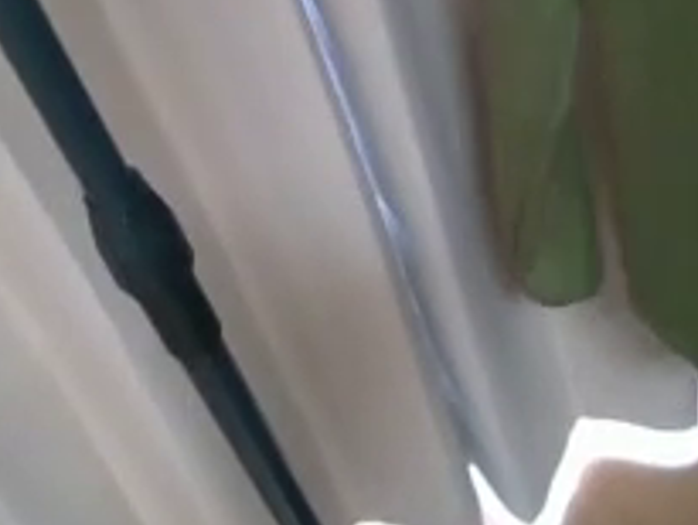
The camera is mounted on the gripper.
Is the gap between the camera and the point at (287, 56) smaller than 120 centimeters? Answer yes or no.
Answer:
yes
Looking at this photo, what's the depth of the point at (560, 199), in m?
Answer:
0.771 meters from the camera.
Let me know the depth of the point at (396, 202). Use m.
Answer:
Roughly 0.840 meters from the viewpoint.
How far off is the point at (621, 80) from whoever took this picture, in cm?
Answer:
Roughly 64.1 centimeters.
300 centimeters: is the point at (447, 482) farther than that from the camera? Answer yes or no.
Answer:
no
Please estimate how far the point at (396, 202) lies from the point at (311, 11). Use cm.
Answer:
roughly 18.6 centimeters
